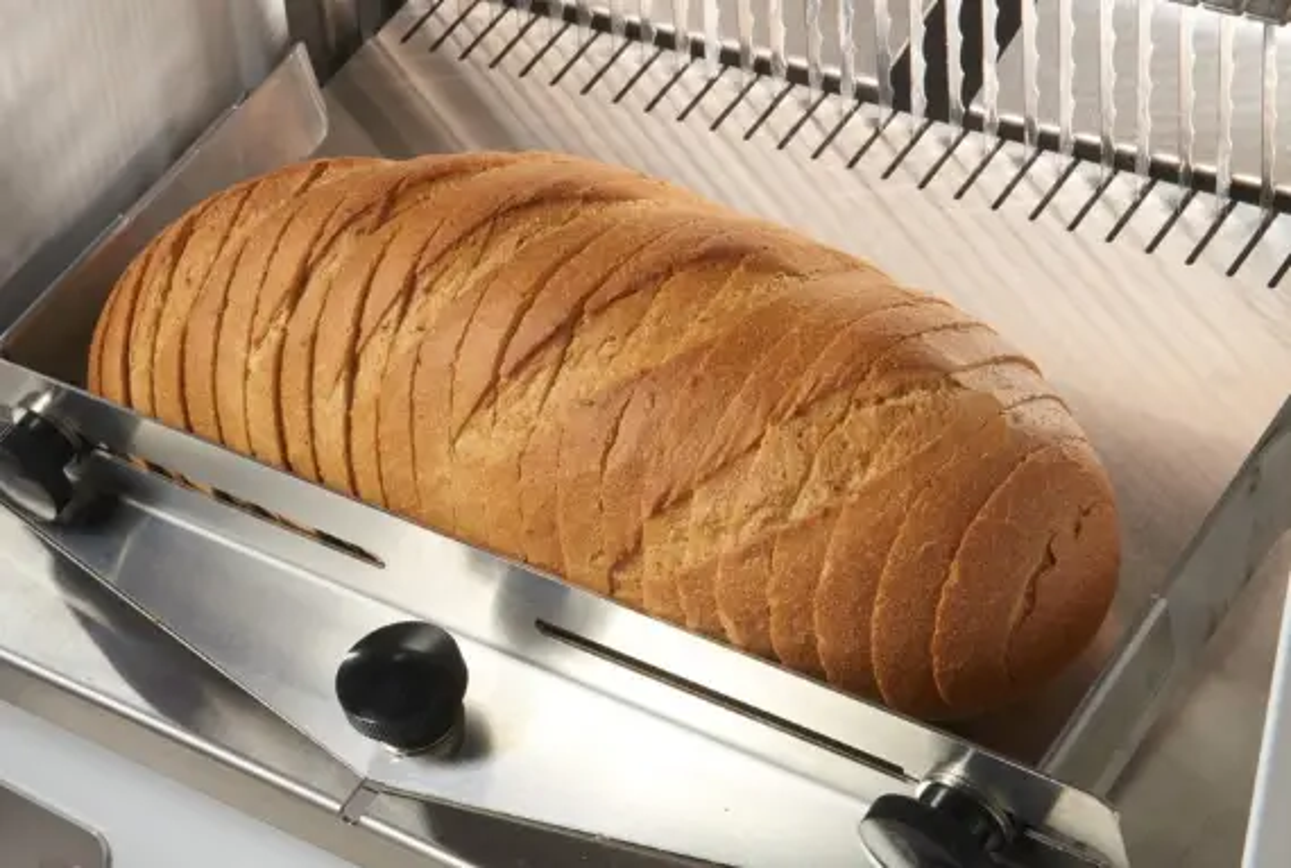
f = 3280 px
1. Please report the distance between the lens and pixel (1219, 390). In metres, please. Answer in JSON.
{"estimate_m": 0.978}
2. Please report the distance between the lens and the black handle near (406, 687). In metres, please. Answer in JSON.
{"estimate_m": 0.886}
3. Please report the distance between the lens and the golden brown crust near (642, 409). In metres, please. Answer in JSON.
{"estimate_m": 0.890}
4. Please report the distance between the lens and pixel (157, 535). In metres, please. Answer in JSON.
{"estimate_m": 0.975}
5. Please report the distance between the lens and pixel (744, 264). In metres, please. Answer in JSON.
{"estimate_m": 0.907}
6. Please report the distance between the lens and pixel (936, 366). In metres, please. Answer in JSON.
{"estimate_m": 0.881}
